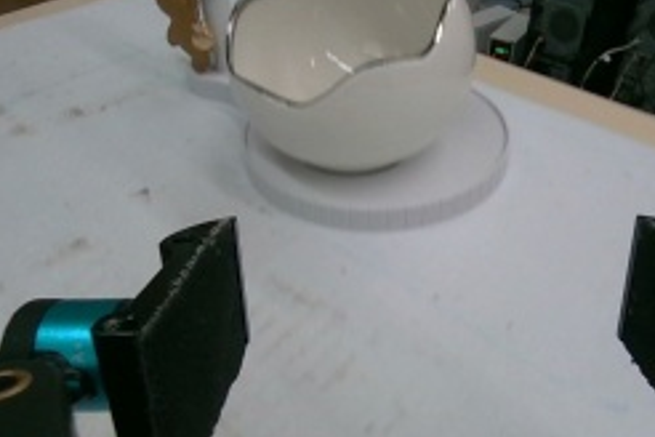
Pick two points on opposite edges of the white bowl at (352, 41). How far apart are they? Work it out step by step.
True size ~ 12.7 cm
Edges: (230, 70), (469, 70)
Size in pixels = 469 - 230 = 239 px
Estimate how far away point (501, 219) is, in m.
0.326
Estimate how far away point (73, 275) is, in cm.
29.2
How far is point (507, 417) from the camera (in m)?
0.238
